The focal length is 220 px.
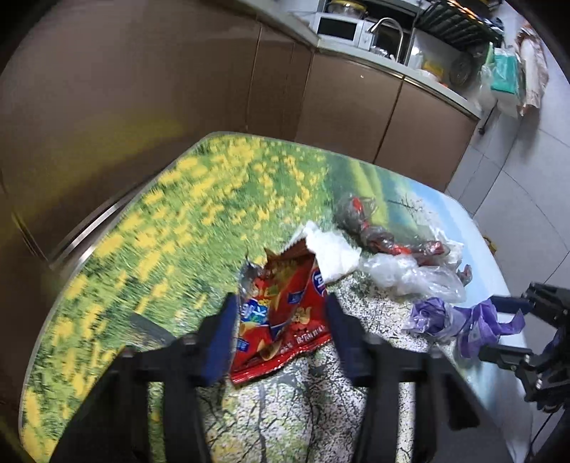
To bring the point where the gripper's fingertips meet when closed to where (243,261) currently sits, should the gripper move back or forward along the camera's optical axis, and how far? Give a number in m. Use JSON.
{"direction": "forward", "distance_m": 0.054}

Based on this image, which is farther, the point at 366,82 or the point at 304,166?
the point at 366,82

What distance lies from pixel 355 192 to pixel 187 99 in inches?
12.75

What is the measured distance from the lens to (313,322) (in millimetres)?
143

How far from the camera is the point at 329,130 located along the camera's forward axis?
101.8 centimetres

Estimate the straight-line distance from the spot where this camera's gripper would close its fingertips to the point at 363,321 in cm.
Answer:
7.9

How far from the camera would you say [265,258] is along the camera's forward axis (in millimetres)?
190

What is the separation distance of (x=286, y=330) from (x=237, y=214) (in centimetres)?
13.4

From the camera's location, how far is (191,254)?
0.179 metres

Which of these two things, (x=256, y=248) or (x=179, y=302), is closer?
(x=179, y=302)

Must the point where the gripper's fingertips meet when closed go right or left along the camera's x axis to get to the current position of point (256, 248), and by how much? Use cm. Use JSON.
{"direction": "left", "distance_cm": 2.3}

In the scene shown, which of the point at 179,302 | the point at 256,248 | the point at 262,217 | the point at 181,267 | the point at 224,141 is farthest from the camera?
the point at 224,141

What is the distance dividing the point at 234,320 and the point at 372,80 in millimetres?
1134

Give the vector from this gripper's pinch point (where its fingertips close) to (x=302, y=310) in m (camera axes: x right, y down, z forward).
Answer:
(0.014, 0.012, 0.009)

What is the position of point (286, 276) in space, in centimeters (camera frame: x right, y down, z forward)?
(0.2, 2.0, 11.5)

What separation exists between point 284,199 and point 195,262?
131 millimetres

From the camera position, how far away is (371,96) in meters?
0.825

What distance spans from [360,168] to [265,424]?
39.6 centimetres

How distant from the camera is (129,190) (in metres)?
0.266

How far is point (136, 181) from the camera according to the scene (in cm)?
27.8

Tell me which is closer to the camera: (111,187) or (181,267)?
(181,267)

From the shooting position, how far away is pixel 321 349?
0.139 m

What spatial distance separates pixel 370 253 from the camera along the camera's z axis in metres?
0.216

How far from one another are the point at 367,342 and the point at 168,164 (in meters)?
0.392

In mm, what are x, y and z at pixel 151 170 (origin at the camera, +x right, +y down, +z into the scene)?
(-216, -114, 301)

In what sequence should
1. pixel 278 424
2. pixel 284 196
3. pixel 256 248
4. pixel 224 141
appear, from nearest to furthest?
pixel 278 424
pixel 256 248
pixel 284 196
pixel 224 141

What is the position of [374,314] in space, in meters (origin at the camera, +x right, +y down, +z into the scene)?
(0.077, 0.063, 0.165)
